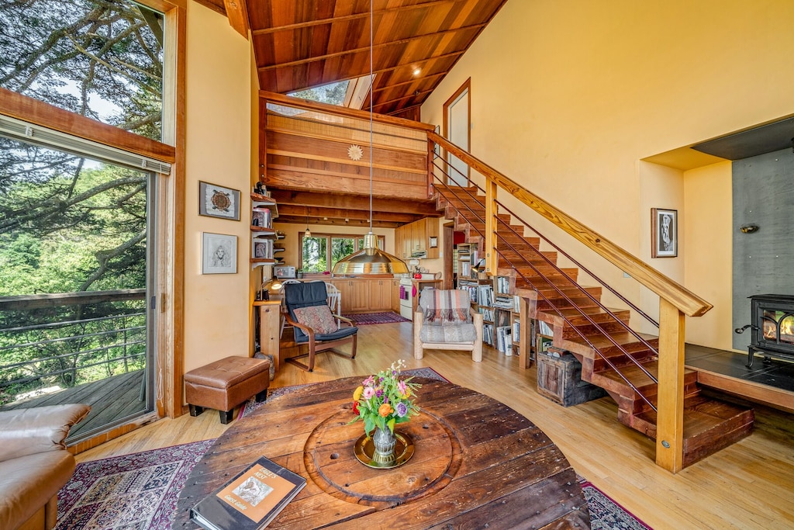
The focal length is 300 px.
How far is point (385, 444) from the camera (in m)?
1.156
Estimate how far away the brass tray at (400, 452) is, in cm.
120.1
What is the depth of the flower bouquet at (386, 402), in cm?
117.5
